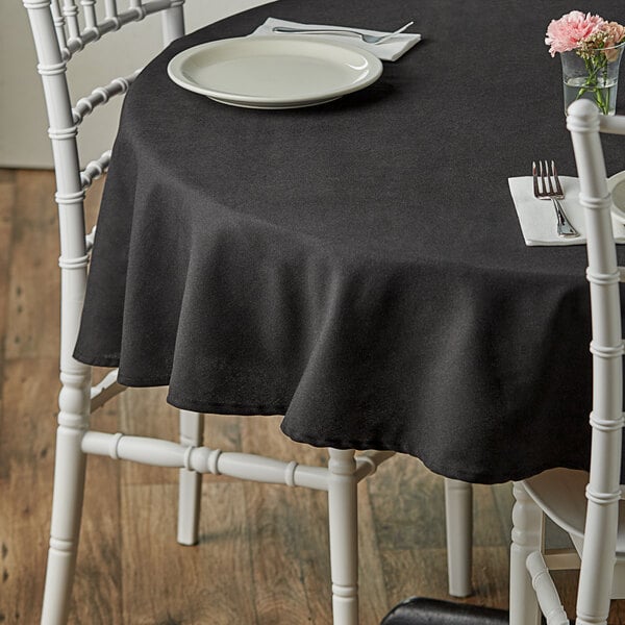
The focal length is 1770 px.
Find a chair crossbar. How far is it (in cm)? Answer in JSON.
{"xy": [219, 458], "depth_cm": 206.6}
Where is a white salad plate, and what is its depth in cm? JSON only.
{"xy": [274, 71], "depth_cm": 203.3}
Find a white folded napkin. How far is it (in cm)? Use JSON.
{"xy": [355, 41], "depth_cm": 213.3}
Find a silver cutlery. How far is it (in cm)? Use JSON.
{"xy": [344, 31], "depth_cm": 216.1}
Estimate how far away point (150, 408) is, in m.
2.73
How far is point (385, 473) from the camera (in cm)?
255.2
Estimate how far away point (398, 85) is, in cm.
202.0
